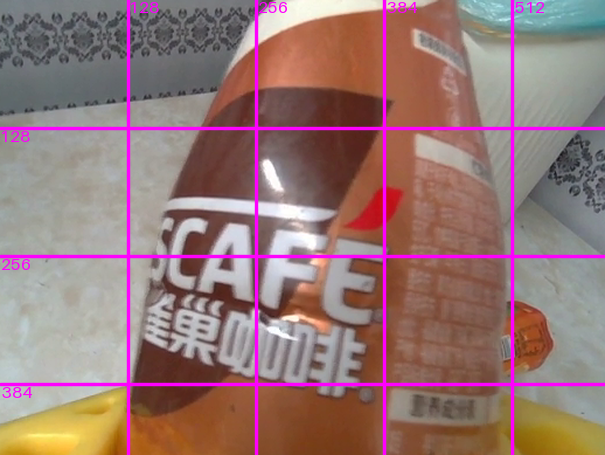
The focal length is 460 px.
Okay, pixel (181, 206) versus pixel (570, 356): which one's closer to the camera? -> Pixel (181, 206)
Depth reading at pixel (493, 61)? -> 16.7 in
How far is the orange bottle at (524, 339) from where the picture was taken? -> 15.6 in
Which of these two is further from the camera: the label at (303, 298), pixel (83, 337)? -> Pixel (83, 337)
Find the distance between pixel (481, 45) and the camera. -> 16.4 in
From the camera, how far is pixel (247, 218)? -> 2.4 in
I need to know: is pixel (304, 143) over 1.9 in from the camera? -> Yep
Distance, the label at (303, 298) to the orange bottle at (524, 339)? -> 15.6 in
